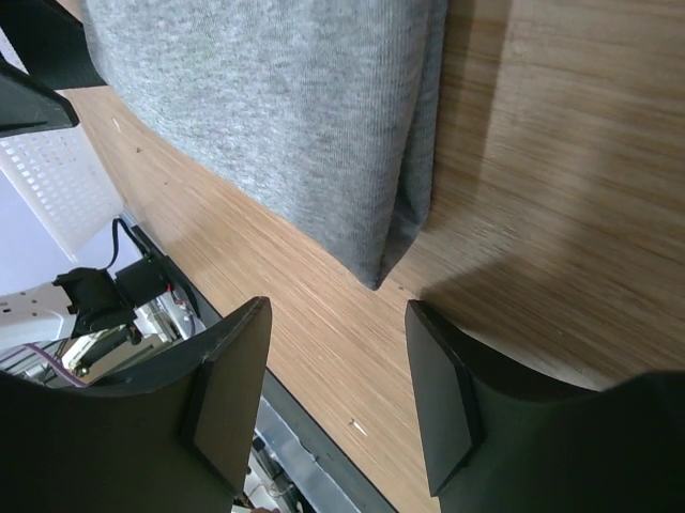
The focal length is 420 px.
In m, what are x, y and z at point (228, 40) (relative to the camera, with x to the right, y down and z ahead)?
(-0.031, -0.057, 0.111)

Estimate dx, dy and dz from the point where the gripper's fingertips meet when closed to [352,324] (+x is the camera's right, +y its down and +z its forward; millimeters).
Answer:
(7, 15, 56)

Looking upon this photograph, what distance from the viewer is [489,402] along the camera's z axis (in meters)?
0.065

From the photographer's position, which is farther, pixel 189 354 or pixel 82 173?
pixel 82 173

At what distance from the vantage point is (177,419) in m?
0.068

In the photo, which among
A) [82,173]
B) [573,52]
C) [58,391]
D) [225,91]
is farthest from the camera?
[82,173]

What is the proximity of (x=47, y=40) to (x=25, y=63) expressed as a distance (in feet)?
0.090

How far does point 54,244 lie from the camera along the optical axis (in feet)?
2.678

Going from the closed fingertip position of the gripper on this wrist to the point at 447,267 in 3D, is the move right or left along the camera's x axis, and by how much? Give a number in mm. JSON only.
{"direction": "right", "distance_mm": 34}

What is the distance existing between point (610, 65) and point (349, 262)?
0.077m

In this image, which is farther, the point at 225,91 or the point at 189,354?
the point at 225,91

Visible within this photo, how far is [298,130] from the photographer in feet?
0.358

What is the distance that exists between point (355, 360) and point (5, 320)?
466 millimetres

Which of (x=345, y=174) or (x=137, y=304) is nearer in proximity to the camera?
(x=345, y=174)

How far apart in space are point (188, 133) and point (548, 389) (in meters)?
0.139

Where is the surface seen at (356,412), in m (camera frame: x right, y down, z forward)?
(0.009, 0.104, 0.278)

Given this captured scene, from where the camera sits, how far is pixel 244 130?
128 mm

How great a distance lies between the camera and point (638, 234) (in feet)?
0.254

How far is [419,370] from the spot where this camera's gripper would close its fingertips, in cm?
3.9

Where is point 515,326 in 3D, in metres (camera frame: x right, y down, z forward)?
(0.048, 0.020, 0.116)

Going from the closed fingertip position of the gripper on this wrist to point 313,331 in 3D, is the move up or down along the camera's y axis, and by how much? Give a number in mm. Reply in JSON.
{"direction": "down", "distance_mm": 29}

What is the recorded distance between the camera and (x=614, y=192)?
7.7 centimetres

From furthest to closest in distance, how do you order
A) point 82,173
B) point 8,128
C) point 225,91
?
point 82,173 → point 8,128 → point 225,91

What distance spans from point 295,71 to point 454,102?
37mm

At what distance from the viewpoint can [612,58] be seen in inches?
2.61

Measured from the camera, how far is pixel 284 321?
30.0 cm

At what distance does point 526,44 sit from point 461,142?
2.6cm
